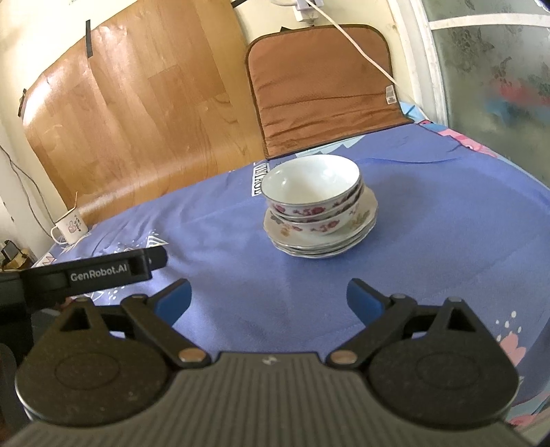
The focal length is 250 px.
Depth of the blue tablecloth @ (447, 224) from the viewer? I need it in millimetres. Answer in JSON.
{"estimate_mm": 211}
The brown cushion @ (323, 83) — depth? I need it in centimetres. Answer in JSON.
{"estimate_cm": 55.4}
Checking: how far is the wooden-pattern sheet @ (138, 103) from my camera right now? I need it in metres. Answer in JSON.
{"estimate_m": 0.569}
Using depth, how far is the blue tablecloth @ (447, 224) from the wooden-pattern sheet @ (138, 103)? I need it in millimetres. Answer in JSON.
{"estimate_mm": 712}
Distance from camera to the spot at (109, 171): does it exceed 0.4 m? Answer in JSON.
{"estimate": true}
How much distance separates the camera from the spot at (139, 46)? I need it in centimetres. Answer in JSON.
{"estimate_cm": 48.6}
